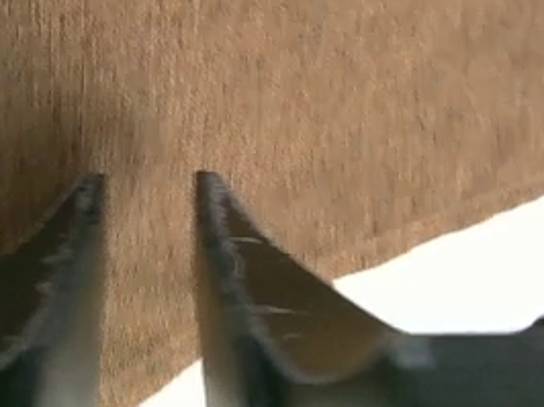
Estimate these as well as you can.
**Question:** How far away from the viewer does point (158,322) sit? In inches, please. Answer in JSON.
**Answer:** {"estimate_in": 6.9}

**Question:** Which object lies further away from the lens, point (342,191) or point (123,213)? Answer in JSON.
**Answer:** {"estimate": "point (342,191)"}

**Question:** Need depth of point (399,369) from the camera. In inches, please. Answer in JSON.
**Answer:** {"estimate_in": 1.6}

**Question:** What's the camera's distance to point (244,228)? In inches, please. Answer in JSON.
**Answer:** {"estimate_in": 4.6}

